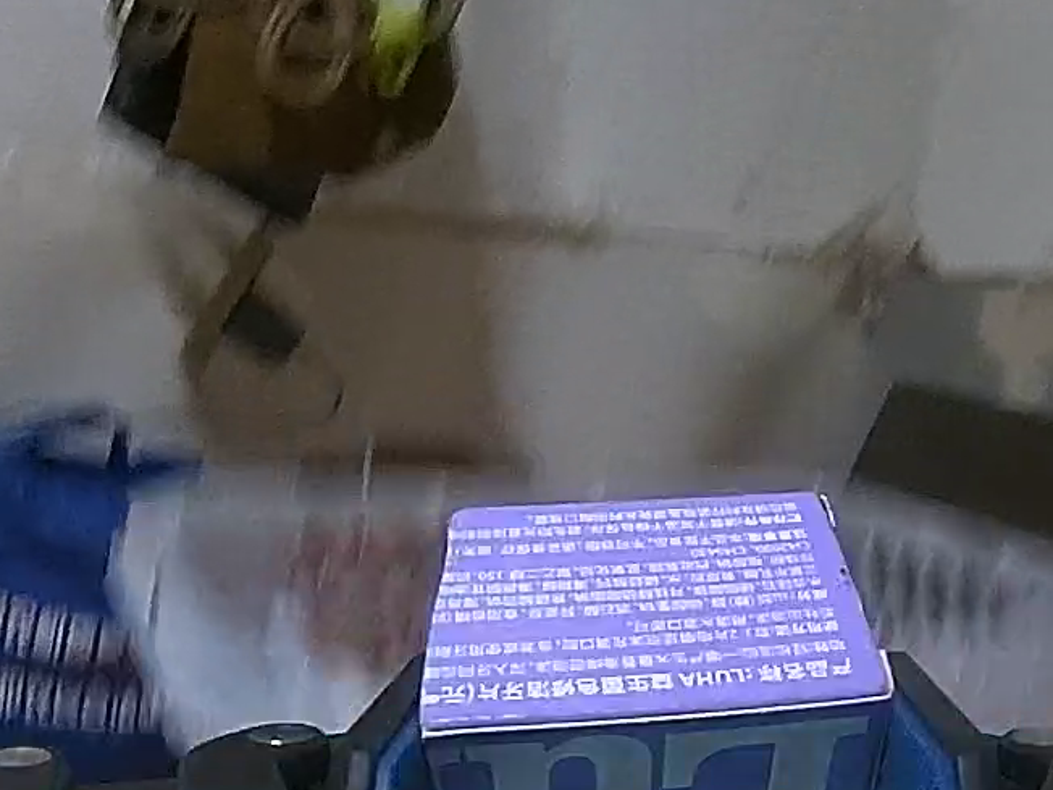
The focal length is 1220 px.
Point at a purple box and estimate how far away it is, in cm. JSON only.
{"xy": [654, 700], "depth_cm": 13.1}
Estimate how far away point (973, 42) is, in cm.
149.3
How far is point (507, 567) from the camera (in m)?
0.15
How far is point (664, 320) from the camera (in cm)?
136.8
